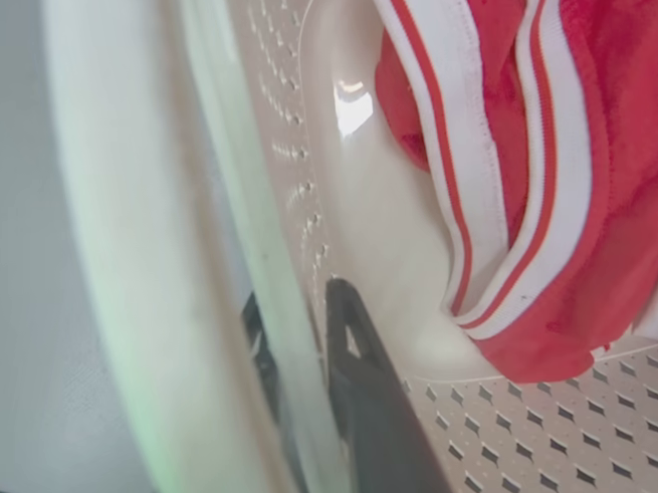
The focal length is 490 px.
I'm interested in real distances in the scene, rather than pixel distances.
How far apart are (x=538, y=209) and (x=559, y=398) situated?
0.092 m

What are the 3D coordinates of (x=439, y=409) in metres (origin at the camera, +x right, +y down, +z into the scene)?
(0.052, 0.078, 0.232)

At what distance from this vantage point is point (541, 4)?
17.4 cm

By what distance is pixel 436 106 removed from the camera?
0.208 metres

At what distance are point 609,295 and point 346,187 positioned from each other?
0.123 metres

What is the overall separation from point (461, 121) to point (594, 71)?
0.051 metres

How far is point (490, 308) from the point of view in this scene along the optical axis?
0.728ft

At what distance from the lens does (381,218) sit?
0.255 meters

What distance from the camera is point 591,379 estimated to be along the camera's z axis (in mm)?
232

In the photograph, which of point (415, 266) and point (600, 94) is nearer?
point (600, 94)

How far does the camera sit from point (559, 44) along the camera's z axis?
176 millimetres

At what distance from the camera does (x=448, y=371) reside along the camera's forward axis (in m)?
0.253

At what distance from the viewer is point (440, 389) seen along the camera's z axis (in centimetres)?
24.5

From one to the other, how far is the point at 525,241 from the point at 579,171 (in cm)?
3.5

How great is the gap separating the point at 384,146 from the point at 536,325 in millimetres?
110

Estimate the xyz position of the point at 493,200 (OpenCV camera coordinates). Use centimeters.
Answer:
(7.1, -2.0, 21.6)

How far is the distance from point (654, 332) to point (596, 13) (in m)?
0.126

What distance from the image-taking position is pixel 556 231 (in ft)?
0.646

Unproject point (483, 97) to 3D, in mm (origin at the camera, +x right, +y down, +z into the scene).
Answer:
(62, -60, 201)
